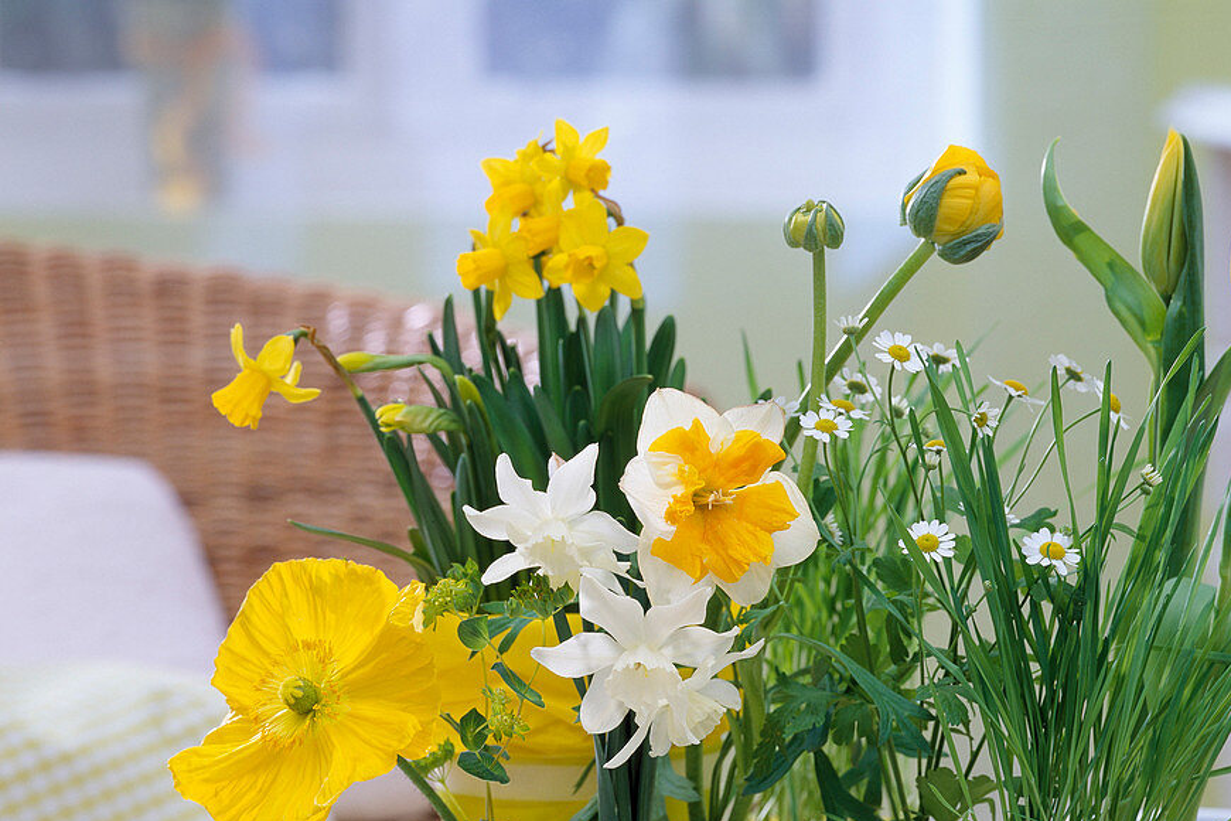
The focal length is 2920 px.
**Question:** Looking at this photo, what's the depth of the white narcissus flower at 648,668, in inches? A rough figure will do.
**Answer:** 39 in

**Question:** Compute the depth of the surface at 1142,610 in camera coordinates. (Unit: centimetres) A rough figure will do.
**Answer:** 105 cm

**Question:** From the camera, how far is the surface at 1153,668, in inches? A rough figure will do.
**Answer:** 42 in

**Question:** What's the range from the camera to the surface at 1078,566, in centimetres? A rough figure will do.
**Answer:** 105 cm

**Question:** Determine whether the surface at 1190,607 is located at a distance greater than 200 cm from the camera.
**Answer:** nope

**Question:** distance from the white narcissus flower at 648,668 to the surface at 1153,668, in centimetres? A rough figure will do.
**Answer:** 20 cm

